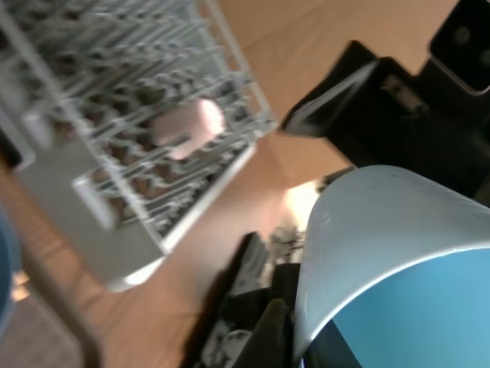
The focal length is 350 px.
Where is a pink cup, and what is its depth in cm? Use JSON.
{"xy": [186, 119], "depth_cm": 49.4}
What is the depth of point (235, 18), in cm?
86.4
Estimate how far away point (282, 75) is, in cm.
90.7
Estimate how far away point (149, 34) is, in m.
0.57
